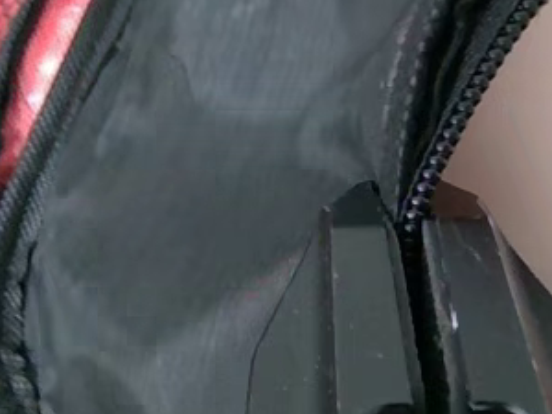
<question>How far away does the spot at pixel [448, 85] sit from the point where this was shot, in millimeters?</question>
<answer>79 mm</answer>
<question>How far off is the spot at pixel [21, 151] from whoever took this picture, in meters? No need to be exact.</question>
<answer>0.15 m</answer>
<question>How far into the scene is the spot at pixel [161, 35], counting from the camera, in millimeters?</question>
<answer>144 mm</answer>
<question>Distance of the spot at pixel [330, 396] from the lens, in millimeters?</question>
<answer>63 mm</answer>
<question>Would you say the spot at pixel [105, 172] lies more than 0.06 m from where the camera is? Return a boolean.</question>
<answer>True</answer>
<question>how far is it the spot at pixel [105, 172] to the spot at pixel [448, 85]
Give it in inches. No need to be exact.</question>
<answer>3 in</answer>
